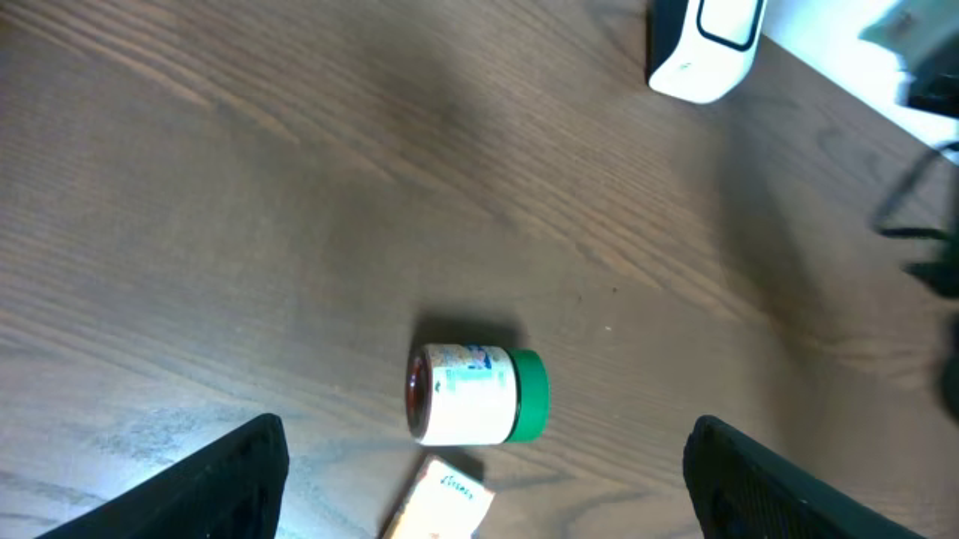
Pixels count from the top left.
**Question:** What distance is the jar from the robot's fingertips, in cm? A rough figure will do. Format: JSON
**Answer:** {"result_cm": 22}

